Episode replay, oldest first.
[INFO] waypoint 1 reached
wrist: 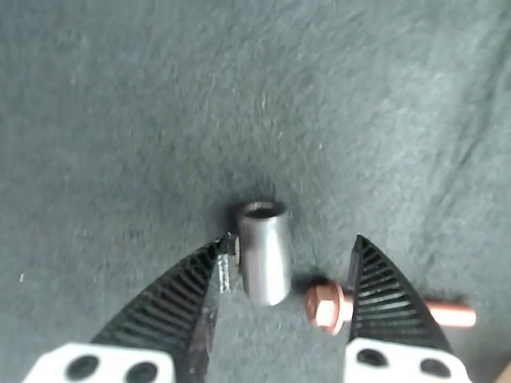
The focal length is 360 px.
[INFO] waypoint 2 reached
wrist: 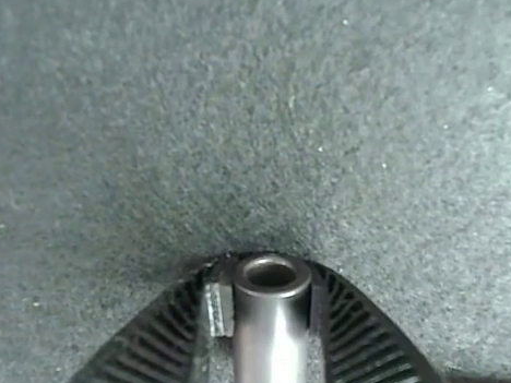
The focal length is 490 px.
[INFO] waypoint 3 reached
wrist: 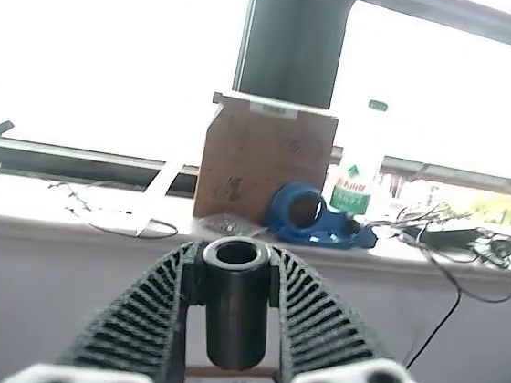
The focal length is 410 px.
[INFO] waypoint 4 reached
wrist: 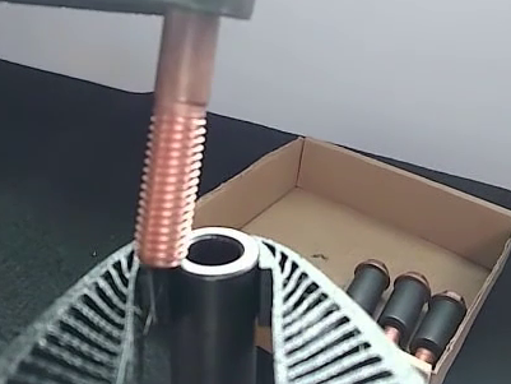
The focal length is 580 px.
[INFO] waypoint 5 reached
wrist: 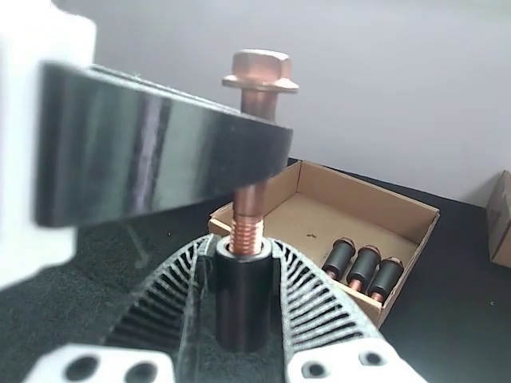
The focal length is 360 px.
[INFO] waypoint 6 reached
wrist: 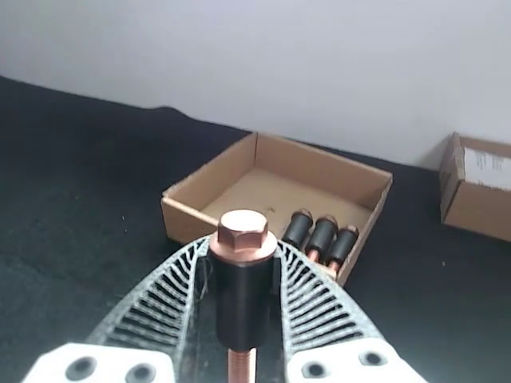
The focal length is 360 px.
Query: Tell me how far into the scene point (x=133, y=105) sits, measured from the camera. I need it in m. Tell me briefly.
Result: The distance between the lens and point (x=133, y=105) is 0.546 metres.
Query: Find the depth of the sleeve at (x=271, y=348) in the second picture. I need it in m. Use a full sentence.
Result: The z-distance from the camera to the sleeve at (x=271, y=348) in the second picture is 0.118 metres.
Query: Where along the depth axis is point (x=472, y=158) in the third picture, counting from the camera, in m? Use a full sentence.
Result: Point (x=472, y=158) in the third picture appears at a camera distance of 1.026 metres.
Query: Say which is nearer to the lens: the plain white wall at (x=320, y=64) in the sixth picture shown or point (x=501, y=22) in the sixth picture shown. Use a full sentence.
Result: Between the plain white wall at (x=320, y=64) in the sixth picture shown and point (x=501, y=22) in the sixth picture shown, the lens is nearest to point (x=501, y=22) in the sixth picture shown.
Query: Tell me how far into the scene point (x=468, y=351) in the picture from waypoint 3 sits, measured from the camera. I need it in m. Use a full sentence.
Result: Point (x=468, y=351) in the picture from waypoint 3 lies at roughly 0.716 metres from the camera.
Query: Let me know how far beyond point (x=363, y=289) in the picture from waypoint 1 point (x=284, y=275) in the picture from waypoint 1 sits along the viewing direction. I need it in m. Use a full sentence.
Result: The depth offset of point (x=284, y=275) in the picture from waypoint 1 relative to point (x=363, y=289) in the picture from waypoint 1 is 0.040 metres.
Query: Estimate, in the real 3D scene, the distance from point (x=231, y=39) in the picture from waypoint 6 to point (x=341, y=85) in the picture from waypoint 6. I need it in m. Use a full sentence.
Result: The estimated distance from point (x=341, y=85) in the picture from waypoint 6 to point (x=231, y=39) in the picture from waypoint 6 is 0.144 metres.
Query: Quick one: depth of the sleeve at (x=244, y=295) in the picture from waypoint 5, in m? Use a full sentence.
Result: The range from the camera to the sleeve at (x=244, y=295) in the picture from waypoint 5 is 0.118 metres.
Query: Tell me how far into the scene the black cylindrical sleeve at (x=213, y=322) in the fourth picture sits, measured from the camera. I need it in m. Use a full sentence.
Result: The photo places the black cylindrical sleeve at (x=213, y=322) in the fourth picture at a depth of 0.119 metres.
